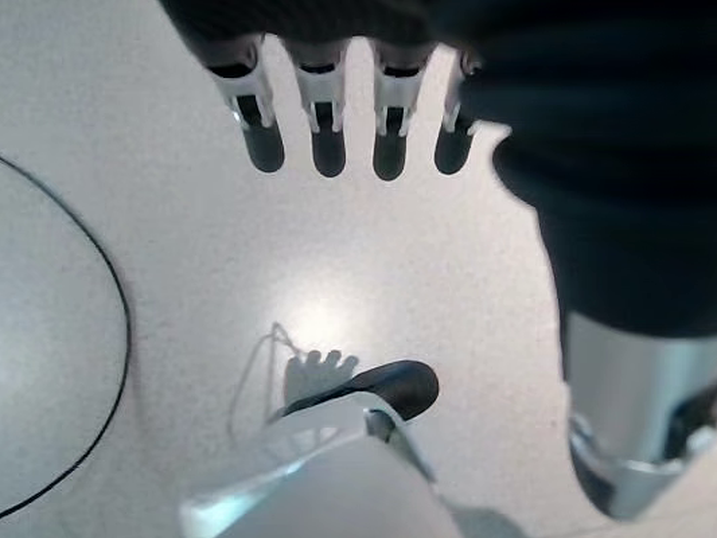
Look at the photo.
The surface at <462, 104> and the surface at <406, 492> are 0.21 m apart.
The segment joining the surface at <316, 250> and the surface at <76, 338> has a length of 0.31 m.
The range from the camera to the surface at <316, 250> is 0.58 m.
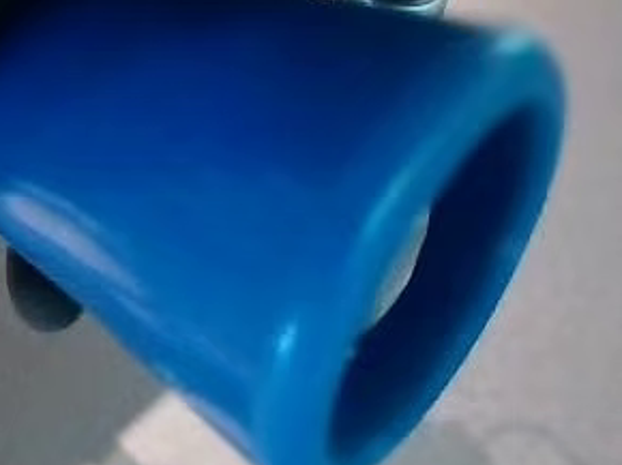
The surface at <20, 67> and the surface at <187, 369> are 0.04 m apart.
The segment joining the surface at <406, 121> and the surface at <13, 166> has a length of 0.04 m.
The range from the camera to the surface at <526, 176> is 0.10 m.
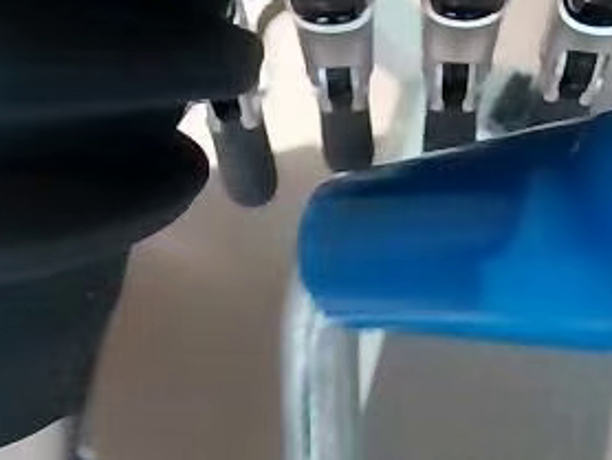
The surface at <53, 267> and the surface at <547, 130> are 0.07 m apart.
The segment joining the surface at <25, 247> and the surface at <357, 104> has a length of 0.12 m.
The range from the camera to the surface at <547, 130> is 0.10 m.
